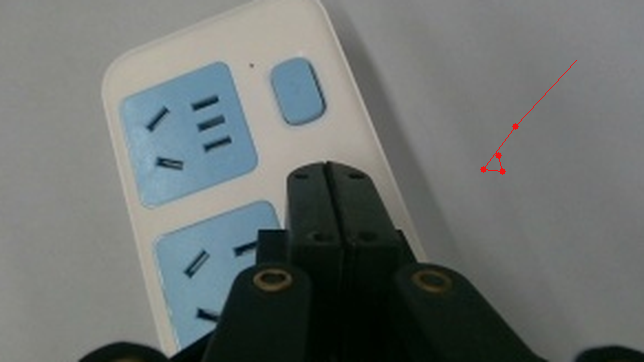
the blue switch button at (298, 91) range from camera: 12.9cm
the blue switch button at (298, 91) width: 1.2cm
